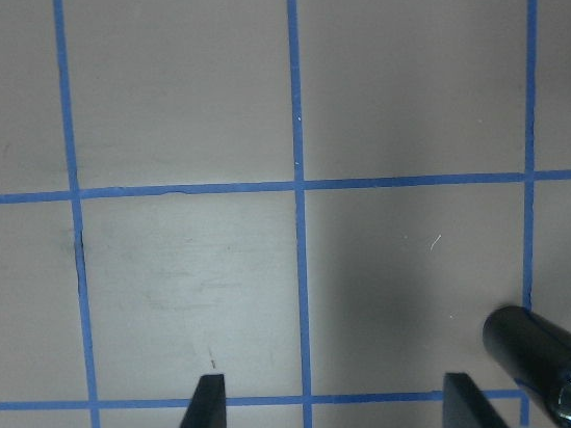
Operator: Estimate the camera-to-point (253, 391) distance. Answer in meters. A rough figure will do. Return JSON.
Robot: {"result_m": 0.53}
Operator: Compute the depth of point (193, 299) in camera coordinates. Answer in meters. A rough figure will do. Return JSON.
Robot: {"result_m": 0.53}
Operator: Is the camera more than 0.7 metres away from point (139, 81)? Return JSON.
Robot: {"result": false}
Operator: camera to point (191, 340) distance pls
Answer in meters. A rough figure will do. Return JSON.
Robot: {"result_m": 0.53}
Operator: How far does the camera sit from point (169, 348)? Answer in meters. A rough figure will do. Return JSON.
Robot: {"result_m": 0.53}
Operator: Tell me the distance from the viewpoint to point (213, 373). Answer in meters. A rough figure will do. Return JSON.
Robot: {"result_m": 0.53}
